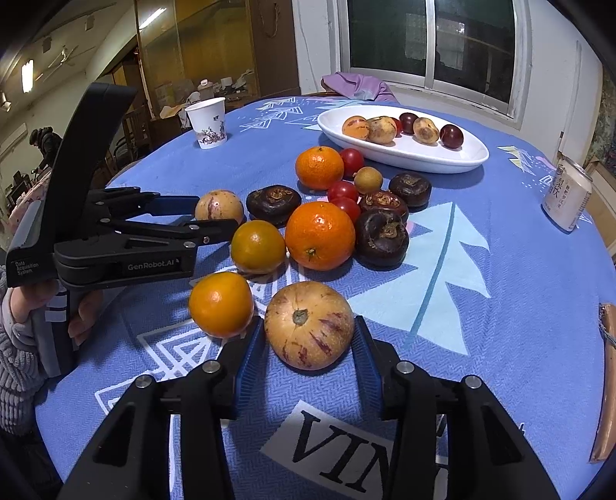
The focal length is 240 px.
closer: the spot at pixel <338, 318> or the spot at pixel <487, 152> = the spot at pixel <338, 318>
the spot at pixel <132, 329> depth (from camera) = 13.5 centimetres
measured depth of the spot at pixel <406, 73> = 99.7 centimetres
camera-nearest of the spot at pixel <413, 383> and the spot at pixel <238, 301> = the spot at pixel <413, 383>
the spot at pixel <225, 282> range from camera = 12.3 centimetres
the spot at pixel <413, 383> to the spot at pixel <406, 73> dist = 160.2 centimetres
